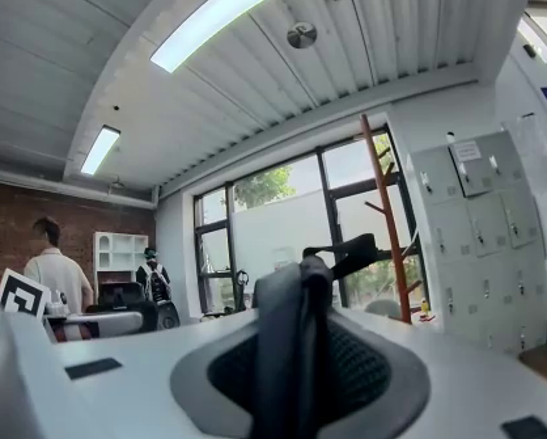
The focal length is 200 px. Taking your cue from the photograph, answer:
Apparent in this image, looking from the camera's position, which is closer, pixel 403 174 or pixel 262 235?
pixel 403 174

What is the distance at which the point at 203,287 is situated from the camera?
11.651ft

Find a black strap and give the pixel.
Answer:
(291,376)

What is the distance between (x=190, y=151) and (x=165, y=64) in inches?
73.25

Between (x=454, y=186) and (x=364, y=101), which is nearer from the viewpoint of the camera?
(x=454, y=186)

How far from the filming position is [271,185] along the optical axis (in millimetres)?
2944

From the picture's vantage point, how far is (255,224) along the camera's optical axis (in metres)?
3.010

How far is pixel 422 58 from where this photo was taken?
133.9cm

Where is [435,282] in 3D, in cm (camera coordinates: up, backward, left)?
(-53.2, -122.7, -126.6)

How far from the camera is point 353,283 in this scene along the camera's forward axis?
215.8cm

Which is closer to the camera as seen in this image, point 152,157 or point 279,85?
point 279,85

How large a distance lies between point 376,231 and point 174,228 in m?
3.446

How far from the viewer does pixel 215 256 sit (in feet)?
11.284

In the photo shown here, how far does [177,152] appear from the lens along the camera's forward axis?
2.890 meters

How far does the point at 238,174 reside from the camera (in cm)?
318.0

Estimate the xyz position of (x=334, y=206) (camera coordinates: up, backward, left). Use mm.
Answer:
(158, -2336, -745)

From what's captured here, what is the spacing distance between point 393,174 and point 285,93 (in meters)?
1.550

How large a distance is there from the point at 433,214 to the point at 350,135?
61.91 inches
